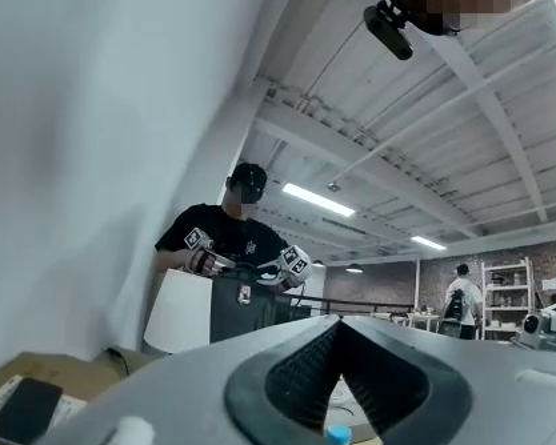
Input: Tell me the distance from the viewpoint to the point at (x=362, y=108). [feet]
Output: 6.1ft
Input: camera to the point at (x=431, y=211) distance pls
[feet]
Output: 8.9ft
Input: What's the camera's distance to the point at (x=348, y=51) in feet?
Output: 4.4ft
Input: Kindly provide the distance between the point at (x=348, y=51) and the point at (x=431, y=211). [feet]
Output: 9.1ft
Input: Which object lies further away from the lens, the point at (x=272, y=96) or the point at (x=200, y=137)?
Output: The point at (x=272, y=96)
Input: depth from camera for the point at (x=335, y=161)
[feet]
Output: 7.6ft
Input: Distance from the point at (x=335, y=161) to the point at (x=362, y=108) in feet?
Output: 2.3ft
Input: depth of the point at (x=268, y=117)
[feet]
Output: 6.7ft
